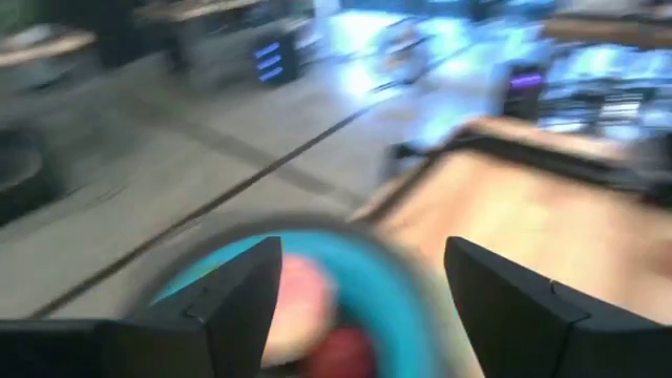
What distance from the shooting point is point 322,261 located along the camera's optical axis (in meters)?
0.26

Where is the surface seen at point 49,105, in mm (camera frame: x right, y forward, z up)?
(-1884, 2197, 568)

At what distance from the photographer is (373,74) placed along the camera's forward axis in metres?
3.48

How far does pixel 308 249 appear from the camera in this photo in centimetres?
26.6

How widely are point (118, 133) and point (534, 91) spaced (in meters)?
3.16

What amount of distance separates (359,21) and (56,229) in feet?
12.96

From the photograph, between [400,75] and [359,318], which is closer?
[359,318]

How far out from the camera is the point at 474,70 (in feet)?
11.67

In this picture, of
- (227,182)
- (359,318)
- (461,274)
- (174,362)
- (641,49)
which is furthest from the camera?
(227,182)

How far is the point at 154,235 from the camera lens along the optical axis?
1881mm

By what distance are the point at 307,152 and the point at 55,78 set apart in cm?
176.9

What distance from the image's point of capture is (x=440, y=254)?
508 mm

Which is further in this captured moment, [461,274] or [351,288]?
[351,288]

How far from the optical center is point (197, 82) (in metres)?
3.60

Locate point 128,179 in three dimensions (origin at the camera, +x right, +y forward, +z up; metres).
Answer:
(-1.458, 2.349, 0.094)

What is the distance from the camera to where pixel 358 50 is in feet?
13.71

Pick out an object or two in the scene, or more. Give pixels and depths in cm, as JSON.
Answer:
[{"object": "pink fruit", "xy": [307, 297], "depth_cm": 23.2}]

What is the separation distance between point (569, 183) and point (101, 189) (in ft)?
8.52
